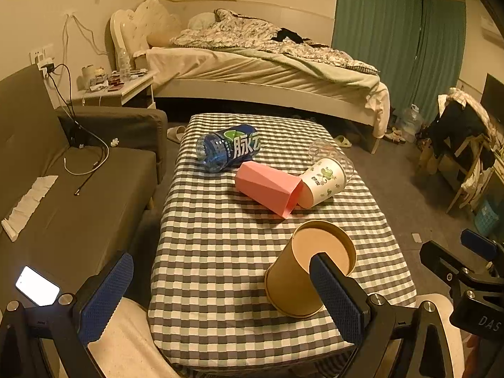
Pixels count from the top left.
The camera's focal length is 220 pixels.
A shout from the camera bounces off each object. Which of the brown paper cup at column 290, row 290 or the blue bottle at column 220, row 150 sends its echo back quicker?
Answer: The brown paper cup
If this photo were flipped upside down, would the brown paper cup appear below the blue bottle at column 220, row 150?
Answer: No
A caption banner slides in from one edge of the photo. From which edge, bottom or top, must it come to cover the brown paper cup before the blue bottle at column 220, row 150?
Answer: Bottom
